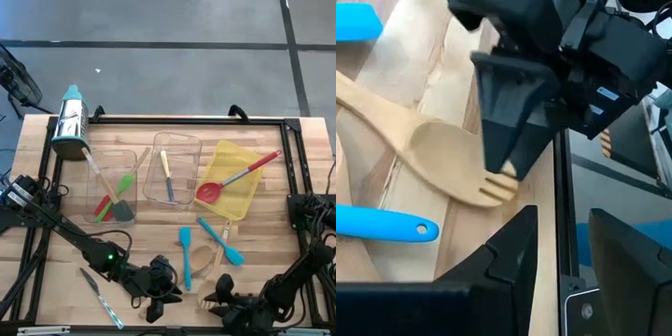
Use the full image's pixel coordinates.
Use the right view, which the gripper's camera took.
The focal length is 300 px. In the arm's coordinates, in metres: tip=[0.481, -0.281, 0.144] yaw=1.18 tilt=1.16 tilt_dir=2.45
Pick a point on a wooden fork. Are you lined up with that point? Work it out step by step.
Wooden fork: pixel (425, 148)
Going straight down, the gripper lands at: (443, 309)
Gap right in the picture ≈ -0.040 m
Gap up in the picture ≈ 0.109 m
Picture right, in the arm's axes = (cos(yaw), sin(yaw)) = (cos(1.18), sin(1.18)) = (0.381, 0.925)
Picture up, in the arm's axes = (-sin(yaw), cos(yaw)) = (-0.925, 0.381)
Move = gap right · picture right + gap up · picture up = -0.040 · (0.381, 0.925) + 0.109 · (-0.925, 0.381) = (-0.116, 0.005) m
Goal = tip + move = (0.481, -0.281) + (-0.116, 0.005) = (0.365, -0.276) m
Length of the move = √((-0.116)² + 0.005²) = 0.116 m
Lined up (within 0.02 m)? 0.116 ≥ 0.02, so no
